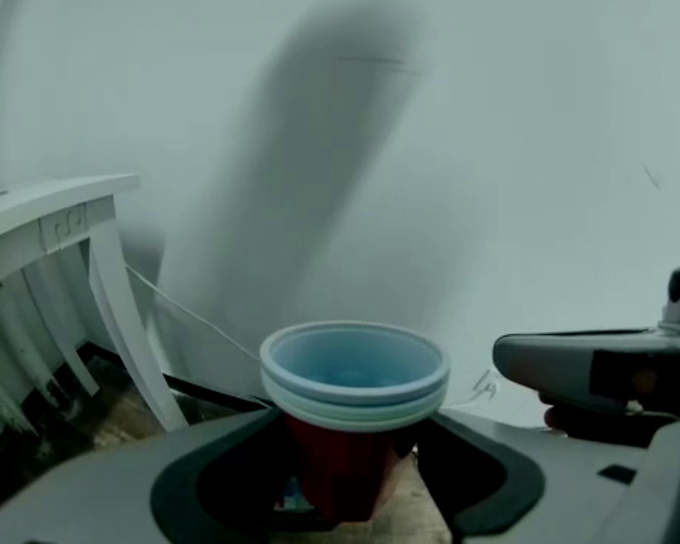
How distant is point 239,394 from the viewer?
0.635 metres

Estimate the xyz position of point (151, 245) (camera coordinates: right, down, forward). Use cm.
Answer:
(-44.0, -7.4, 45.0)

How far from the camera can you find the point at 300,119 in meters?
0.336

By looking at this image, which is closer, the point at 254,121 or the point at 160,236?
the point at 254,121

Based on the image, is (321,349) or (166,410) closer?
(321,349)

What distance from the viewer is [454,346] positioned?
0.488 metres

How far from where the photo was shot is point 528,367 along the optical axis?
89 millimetres

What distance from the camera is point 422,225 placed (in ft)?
1.254

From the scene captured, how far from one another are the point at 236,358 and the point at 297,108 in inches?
23.48

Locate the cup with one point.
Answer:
[355,421]

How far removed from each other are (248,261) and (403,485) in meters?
0.814

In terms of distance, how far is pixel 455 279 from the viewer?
16.37 inches

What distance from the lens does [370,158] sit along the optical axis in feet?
1.145

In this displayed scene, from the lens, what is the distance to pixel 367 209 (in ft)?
1.255

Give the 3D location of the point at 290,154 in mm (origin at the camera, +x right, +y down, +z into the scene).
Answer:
(-84, -198, 359)

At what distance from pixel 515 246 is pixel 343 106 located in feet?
1.299

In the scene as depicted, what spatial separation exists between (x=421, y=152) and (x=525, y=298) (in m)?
0.386
